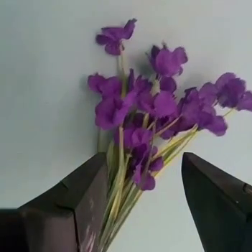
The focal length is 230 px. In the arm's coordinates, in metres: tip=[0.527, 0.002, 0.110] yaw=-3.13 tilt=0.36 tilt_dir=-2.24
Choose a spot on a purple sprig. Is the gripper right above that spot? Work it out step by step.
Purple sprig: pixel (160, 101)
Spot straight below the gripper: (117, 141)
Gap right in the picture ≈ 0.025 m
Gap up in the picture ≈ 0.029 m
Picture right, in the arm's axes = (cos(yaw), sin(yaw)) = (cos(-3.13), sin(-3.13)) = (-1.000, -0.012)
Picture up, in the arm's axes = (-sin(yaw), cos(yaw)) = (0.012, -1.000)
Move = gap right · picture right + gap up · picture up = 0.025 · (-1.000, -0.012) + 0.029 · (0.012, -1.000) = (-0.025, -0.029) m
Target = tip + move = (0.527, 0.002) + (-0.025, -0.029) = (0.502, -0.027) m
Distance to move = √((-0.025)² + (-0.029)²) = 0.038 m
Lined up (within 0.02 m)? 0.038 ≥ 0.02, so no
